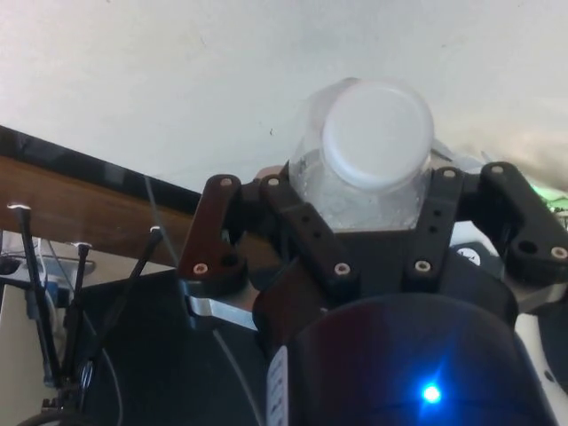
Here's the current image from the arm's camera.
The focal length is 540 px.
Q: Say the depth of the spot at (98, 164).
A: 86.0 cm.
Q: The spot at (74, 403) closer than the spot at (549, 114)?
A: No.
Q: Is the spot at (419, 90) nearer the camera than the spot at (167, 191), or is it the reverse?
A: The spot at (419, 90).
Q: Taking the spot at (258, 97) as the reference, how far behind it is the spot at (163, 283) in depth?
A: 115.3 cm.
